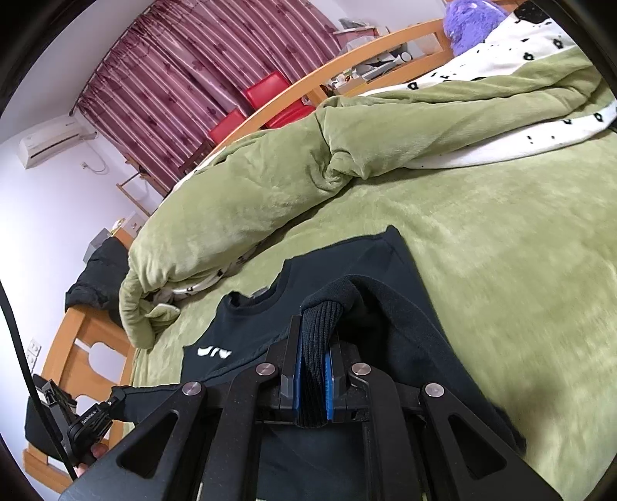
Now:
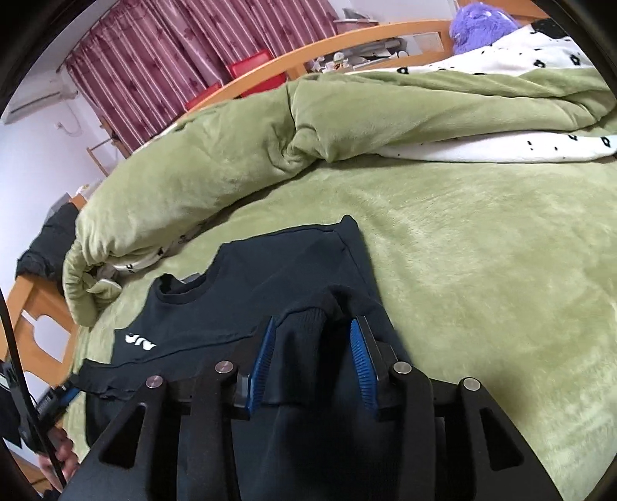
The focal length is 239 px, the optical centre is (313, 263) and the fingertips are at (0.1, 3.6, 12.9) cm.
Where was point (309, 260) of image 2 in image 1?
[365, 264]
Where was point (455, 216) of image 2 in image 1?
[473, 214]
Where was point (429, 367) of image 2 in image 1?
[465, 330]
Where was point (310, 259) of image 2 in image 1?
[365, 263]
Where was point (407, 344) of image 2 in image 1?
[446, 316]
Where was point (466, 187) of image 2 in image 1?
[479, 187]
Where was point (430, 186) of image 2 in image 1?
[451, 192]
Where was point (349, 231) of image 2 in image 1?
[393, 237]
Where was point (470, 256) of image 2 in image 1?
[487, 244]
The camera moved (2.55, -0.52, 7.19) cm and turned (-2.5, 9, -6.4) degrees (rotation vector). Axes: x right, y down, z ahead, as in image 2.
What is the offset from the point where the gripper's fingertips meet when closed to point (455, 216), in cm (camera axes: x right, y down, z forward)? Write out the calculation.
Same point in image 1: (473, 214)
Lens distortion: too large to triangulate
Estimated depth ~ 22.8 cm
Right of the camera ~ 15.8 cm
Down from the camera ~ -5.2 cm
Offset = (right, down, depth) - fingertips = (15.8, -5.2, 22.8) - (0.1, 3.6, 12.9) = (15.7, -8.8, 9.9) cm
Is that point where the fingertips would close? no
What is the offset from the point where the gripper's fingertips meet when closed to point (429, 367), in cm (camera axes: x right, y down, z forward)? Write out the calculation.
Same point in image 1: (465, 330)
Lens distortion: large, but it mostly cancels out here
Corrected for the turn = (465, 330) rotated by (2.5, -9, 6.4) degrees = (409, 327)
Shift in y = 327 - 367 = -40 px
Pixels from centre = 327 - 263 = 64 px
Depth = (focal length * move down - pixels from centre * move ahead) / shift = (239 * (-0.52) - 64 * 7.19) / (-40) = (-124.28 - 460.16) / (-40) = -584.44 / (-40) = 14.6 cm
Right of the camera ~ 8.4 cm
Down from the camera ~ 7.6 cm
Offset = (right, down, depth) - fingertips = (8.4, 7.6, 14.6) - (0.1, 3.6, 12.9) = (8.3, 4.0, 1.7) cm
Is that point where the fingertips would close? no
